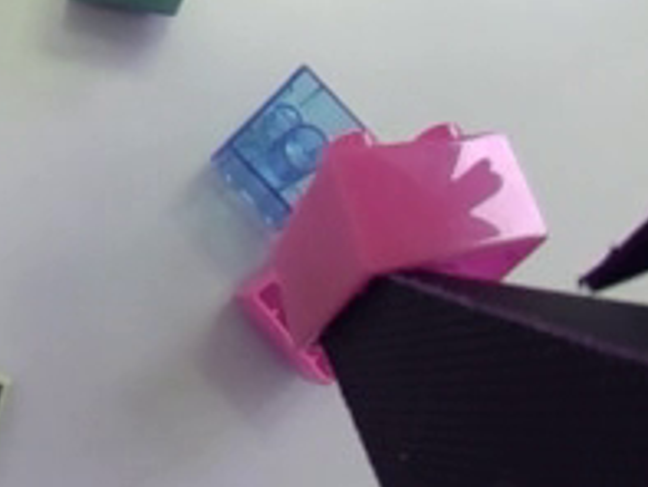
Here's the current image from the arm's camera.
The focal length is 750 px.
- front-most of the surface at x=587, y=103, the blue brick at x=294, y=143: blue brick at x=294, y=143
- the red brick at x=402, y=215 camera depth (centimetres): 10.1
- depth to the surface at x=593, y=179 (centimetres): 24.9
